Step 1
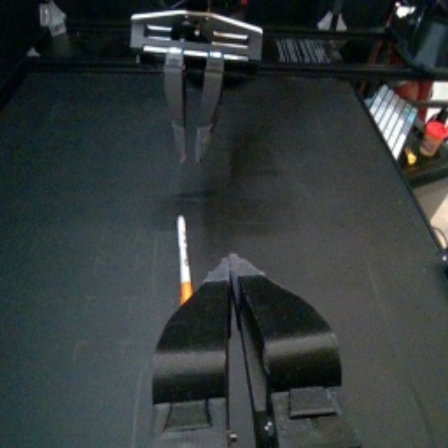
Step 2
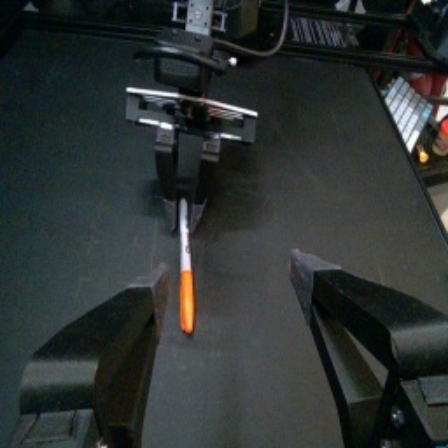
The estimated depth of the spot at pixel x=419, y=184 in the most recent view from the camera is 45.6 cm.
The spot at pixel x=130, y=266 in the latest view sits 34.3 cm from the camera.
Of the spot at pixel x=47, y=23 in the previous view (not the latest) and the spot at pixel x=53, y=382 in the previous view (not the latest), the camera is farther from the spot at pixel x=47, y=23 in the previous view (not the latest).
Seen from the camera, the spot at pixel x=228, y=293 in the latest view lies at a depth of 34.1 cm.
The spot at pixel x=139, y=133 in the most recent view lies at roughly 45.8 cm from the camera.
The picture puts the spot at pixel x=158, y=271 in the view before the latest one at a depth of 36.3 cm.
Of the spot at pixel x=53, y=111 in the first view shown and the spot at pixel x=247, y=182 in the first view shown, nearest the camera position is the spot at pixel x=247, y=182 in the first view shown.
